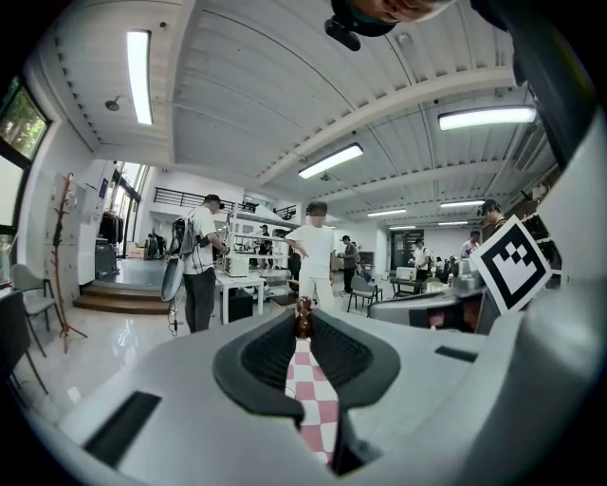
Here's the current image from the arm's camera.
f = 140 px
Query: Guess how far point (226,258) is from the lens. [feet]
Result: 6.6 ft.
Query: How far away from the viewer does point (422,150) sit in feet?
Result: 5.6 ft.
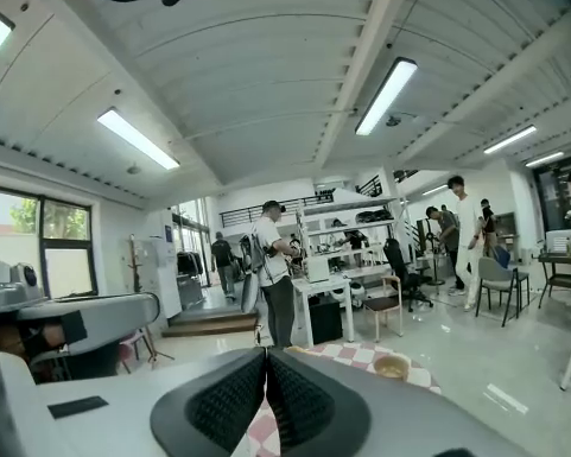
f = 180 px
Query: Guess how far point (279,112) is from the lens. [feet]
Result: 6.7 ft.
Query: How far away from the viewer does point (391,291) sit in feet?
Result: 9.2 ft.
